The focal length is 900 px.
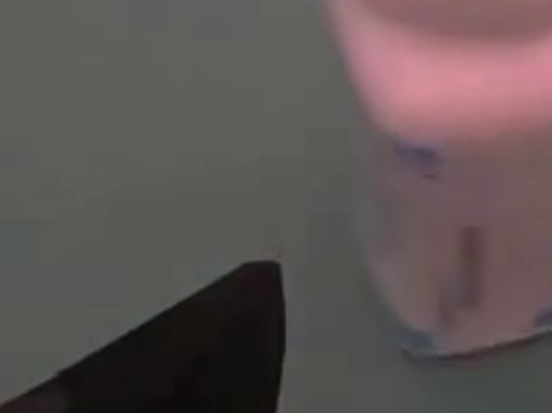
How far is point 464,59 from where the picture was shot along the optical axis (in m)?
0.10

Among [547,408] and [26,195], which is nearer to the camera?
[547,408]

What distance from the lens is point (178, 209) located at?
0.587 ft

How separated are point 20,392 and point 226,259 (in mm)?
40

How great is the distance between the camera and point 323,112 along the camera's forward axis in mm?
189

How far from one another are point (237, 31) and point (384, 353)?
3.43 inches

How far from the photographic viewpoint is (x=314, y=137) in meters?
0.18

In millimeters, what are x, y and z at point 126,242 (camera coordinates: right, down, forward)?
(-27, 6, 176)

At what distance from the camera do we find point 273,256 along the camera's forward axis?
0.556 ft

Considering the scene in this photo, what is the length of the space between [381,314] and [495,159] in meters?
0.06

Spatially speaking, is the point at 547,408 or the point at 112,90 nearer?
the point at 547,408

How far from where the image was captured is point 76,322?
0.547ft

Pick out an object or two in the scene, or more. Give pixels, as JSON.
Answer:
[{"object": "bottle", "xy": [481, 31]}]

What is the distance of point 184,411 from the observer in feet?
0.26

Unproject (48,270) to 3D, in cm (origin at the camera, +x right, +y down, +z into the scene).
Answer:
(-4.0, 1.1, 17.4)

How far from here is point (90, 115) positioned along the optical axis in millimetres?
196

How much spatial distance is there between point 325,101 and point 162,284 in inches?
2.04
